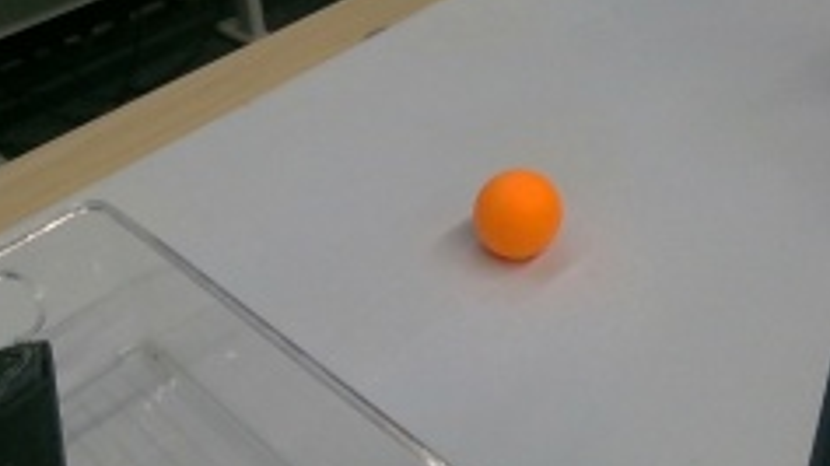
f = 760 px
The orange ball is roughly 41 mm across.
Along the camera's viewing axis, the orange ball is 341 mm out.
